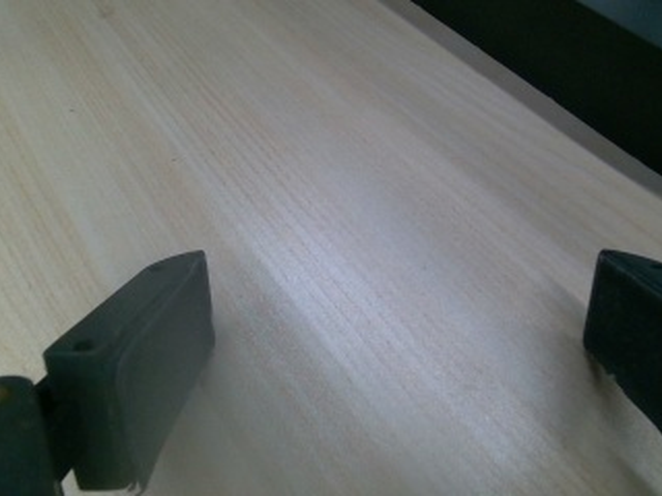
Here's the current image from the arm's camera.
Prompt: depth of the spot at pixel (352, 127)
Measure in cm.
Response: approximately 13.0 cm

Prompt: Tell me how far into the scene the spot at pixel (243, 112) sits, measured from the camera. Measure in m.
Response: approximately 0.136 m

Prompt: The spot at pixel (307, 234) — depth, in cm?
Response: approximately 11.4 cm

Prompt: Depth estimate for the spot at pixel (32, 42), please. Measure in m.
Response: approximately 0.158 m

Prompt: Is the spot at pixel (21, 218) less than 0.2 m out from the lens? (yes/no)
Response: yes

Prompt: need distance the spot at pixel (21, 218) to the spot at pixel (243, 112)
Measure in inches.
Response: approximately 2.6 in

